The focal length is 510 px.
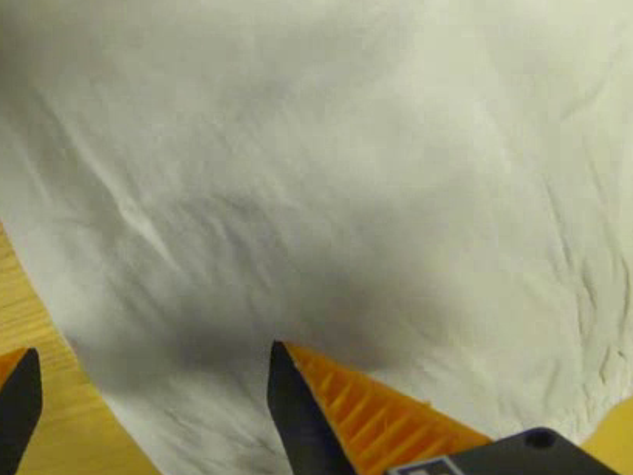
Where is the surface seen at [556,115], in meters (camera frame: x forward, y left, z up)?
(0.190, -0.107, 0.051)

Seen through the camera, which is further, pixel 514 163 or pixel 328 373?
pixel 514 163

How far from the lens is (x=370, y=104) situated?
16.2 cm

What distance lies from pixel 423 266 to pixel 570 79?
0.12 metres

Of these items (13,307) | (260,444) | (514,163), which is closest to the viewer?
(13,307)

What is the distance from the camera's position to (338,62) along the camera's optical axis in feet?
0.52

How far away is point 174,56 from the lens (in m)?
0.14

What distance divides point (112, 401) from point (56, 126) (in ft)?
0.34

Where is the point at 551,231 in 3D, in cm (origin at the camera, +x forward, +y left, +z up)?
(18.7, -9.7, -0.2)

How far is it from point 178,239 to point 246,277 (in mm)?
25

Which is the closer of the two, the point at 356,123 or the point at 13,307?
the point at 13,307

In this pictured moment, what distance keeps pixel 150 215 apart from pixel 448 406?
0.13 m

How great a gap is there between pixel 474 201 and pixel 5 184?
0.16m

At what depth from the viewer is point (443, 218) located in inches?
6.73

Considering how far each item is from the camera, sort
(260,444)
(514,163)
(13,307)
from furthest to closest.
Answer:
1. (514,163)
2. (260,444)
3. (13,307)

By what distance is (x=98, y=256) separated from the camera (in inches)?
5.46

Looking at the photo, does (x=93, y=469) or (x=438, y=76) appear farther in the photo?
(x=438, y=76)

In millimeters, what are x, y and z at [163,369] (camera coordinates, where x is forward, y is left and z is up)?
(146, 45, -48)

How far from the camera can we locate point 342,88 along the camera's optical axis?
0.16 m

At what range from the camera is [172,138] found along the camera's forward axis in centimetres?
14.4

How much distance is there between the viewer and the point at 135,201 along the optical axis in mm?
141

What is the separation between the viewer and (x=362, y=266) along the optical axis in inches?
6.39

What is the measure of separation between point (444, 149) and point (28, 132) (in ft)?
0.46
